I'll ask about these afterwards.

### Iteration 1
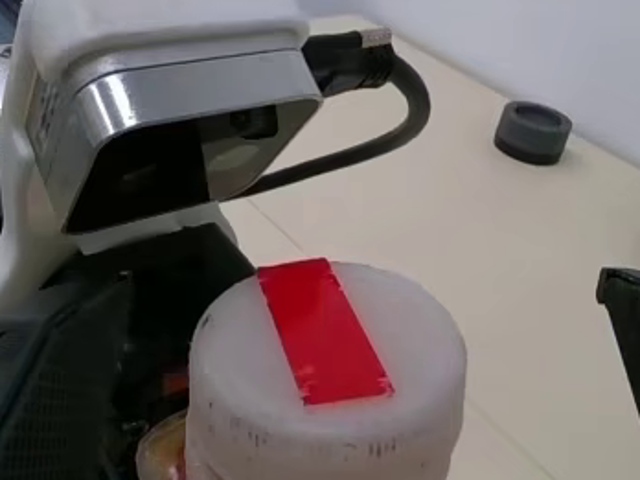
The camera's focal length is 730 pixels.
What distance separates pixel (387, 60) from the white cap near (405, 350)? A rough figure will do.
8 cm.
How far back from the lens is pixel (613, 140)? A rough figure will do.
71 cm.
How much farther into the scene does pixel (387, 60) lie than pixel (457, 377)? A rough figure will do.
6 cm.
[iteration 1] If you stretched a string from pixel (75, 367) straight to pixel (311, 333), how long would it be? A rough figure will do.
3 cm.

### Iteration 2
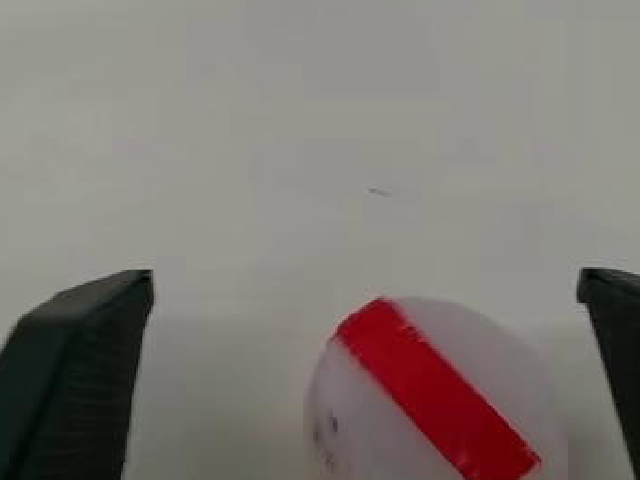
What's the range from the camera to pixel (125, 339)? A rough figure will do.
9 cm.

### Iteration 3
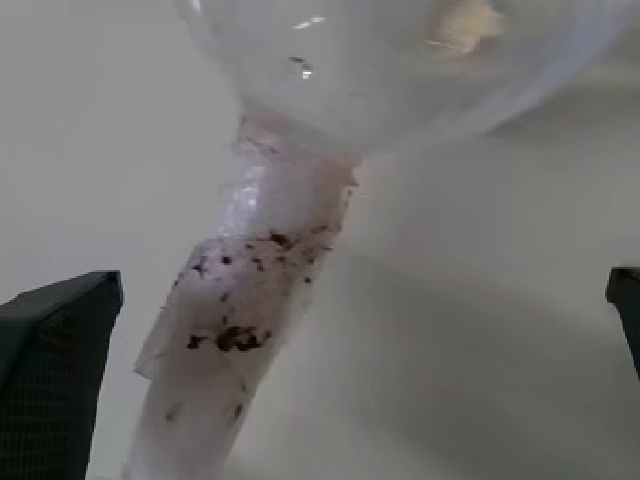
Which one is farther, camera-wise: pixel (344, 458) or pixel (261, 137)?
Pixel (344, 458).
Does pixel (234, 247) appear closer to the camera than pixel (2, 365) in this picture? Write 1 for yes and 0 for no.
0

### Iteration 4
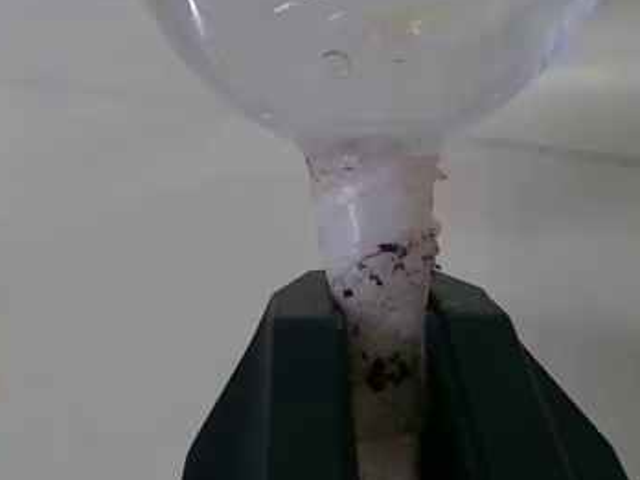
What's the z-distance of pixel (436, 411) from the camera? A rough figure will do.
7 cm.
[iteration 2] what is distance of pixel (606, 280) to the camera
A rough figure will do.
9 cm.

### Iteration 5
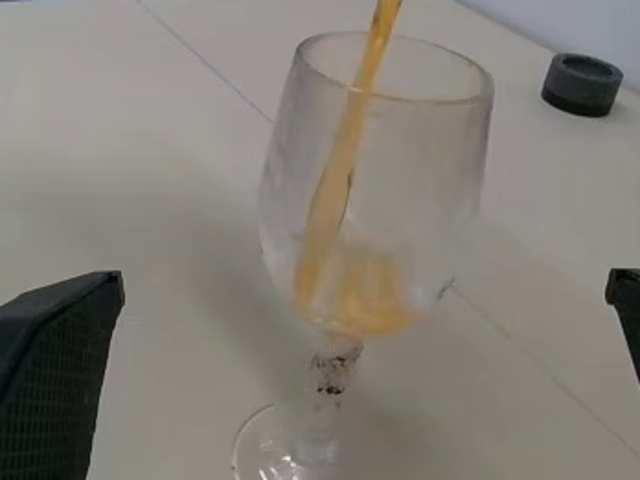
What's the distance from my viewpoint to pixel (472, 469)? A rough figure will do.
30 cm.
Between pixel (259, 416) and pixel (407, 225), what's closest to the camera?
Pixel (407, 225).
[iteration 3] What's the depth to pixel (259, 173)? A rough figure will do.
10 cm.

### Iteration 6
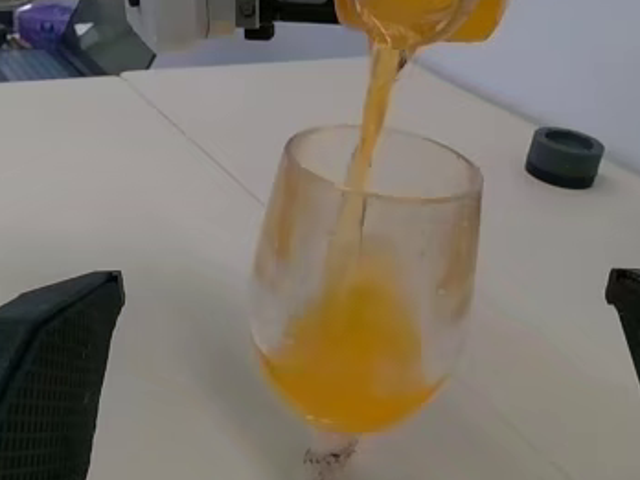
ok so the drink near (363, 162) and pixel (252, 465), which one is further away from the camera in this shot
Pixel (252, 465).
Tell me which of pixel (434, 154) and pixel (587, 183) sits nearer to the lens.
Pixel (434, 154).
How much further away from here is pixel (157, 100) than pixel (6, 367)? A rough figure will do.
64 cm.
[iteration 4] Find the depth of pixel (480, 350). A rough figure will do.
7 cm.
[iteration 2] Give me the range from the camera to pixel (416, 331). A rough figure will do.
10 cm.
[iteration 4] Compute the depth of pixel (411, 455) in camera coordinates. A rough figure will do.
8 cm.
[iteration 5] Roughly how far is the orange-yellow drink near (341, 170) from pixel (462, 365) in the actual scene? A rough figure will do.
18 cm.
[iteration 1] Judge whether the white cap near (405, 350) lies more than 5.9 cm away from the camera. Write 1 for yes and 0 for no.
1
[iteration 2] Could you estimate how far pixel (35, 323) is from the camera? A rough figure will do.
7 cm.
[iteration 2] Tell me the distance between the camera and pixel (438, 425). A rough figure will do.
9 cm.
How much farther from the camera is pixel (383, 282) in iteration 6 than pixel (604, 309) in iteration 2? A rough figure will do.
11 cm.
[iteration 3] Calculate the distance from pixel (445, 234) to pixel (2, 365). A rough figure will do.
7 cm.
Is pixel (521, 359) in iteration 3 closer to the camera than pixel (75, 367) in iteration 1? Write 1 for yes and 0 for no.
0
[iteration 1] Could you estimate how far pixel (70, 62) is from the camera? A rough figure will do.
10 cm.
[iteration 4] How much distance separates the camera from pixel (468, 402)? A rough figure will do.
7 cm.
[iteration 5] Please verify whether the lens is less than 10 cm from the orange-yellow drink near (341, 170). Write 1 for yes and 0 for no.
0
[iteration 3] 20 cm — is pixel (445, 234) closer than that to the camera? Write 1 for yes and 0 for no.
1
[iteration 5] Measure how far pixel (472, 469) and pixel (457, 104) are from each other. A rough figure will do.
17 cm.
